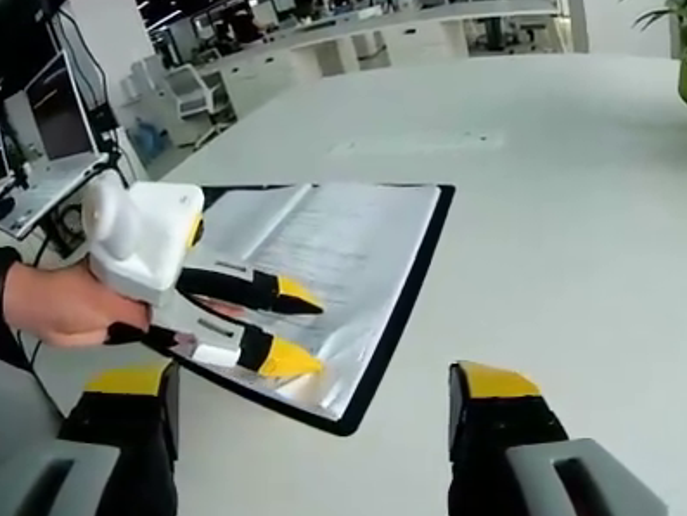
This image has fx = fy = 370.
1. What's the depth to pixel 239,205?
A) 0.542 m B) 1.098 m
A
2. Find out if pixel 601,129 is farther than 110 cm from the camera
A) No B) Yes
A
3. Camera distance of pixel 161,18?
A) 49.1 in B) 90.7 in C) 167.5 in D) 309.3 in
C
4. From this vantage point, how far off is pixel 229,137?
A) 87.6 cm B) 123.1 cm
A
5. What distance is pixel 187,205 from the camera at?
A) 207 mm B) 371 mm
A
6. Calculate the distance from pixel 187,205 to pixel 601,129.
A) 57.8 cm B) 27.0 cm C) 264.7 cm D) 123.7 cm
A
